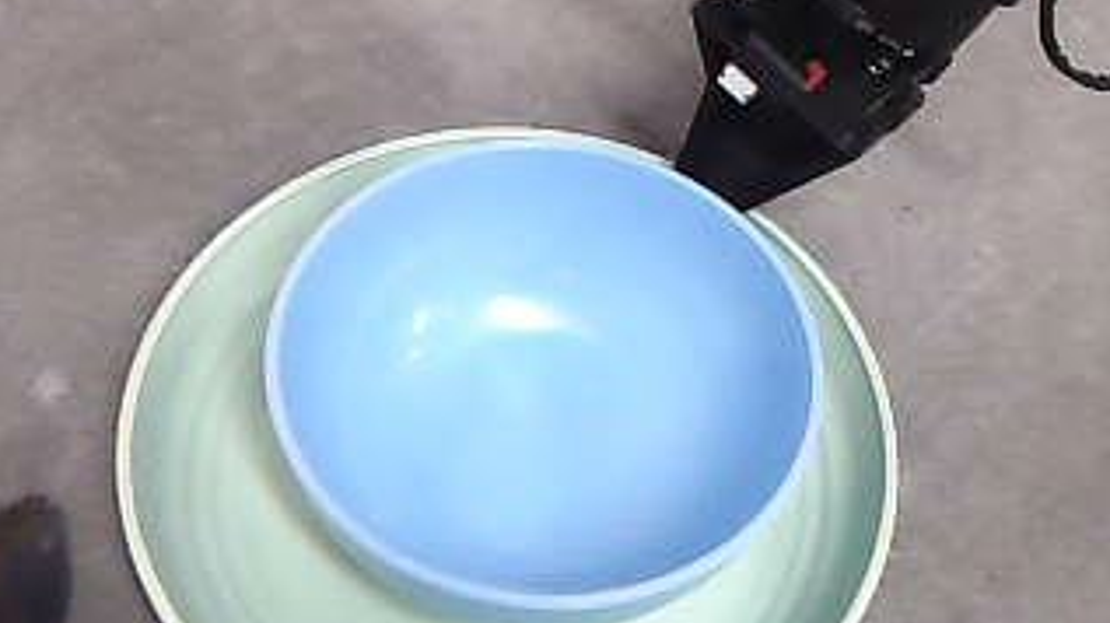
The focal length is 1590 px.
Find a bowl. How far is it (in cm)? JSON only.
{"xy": [540, 379], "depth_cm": 44.3}
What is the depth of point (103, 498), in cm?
41.4
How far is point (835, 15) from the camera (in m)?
0.427
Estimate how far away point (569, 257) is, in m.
0.452
